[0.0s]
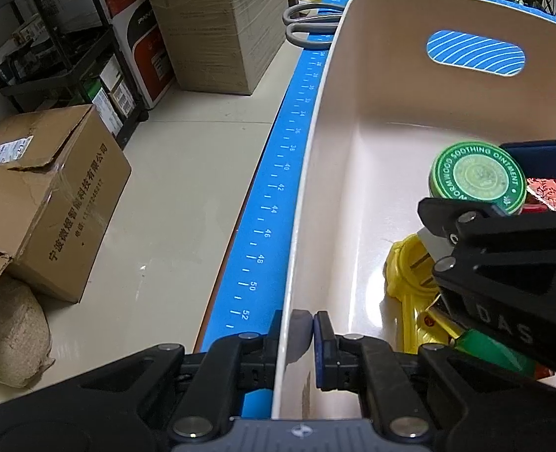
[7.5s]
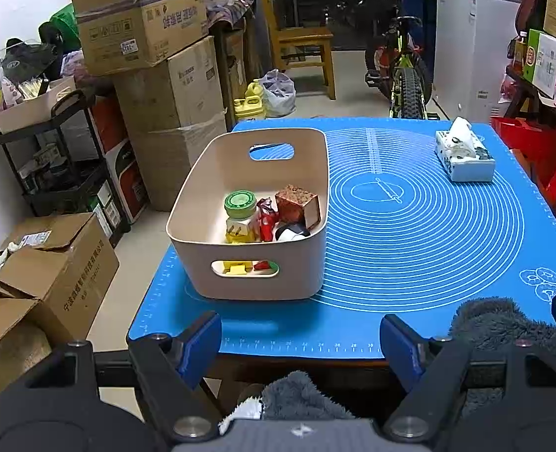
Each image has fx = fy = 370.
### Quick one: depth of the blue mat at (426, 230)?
about 555 mm

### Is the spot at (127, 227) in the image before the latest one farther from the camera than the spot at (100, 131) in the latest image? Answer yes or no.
no

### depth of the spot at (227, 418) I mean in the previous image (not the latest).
about 63 mm

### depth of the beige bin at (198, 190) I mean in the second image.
about 562 mm

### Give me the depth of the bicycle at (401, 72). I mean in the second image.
about 1143 mm

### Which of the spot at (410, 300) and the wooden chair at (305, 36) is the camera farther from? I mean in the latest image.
the wooden chair at (305, 36)

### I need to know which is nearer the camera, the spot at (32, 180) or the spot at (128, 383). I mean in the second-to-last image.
the spot at (128, 383)

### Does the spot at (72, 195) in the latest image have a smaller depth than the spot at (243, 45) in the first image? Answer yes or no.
no

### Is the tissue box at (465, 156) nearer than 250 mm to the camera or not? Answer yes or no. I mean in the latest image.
no

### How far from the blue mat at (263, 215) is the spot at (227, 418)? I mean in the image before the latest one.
about 203 mm

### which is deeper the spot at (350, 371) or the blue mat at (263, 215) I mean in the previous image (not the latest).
the blue mat at (263, 215)

